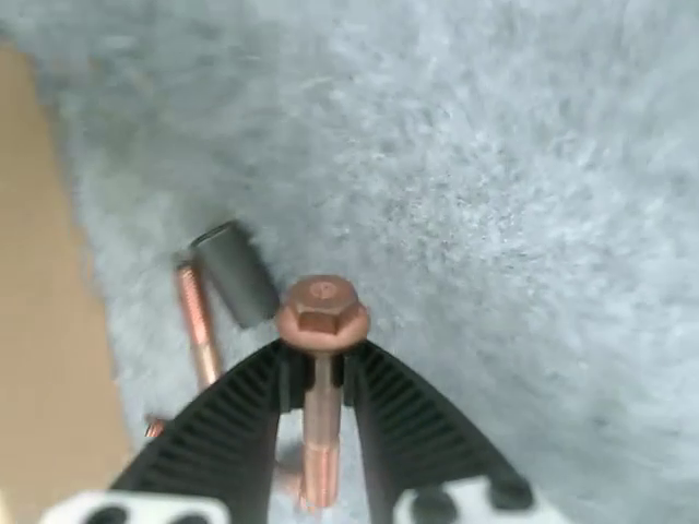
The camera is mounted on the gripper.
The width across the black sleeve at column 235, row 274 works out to two centimetres.
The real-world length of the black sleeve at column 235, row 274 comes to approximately three centimetres.
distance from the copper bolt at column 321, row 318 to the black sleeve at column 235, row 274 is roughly five centimetres
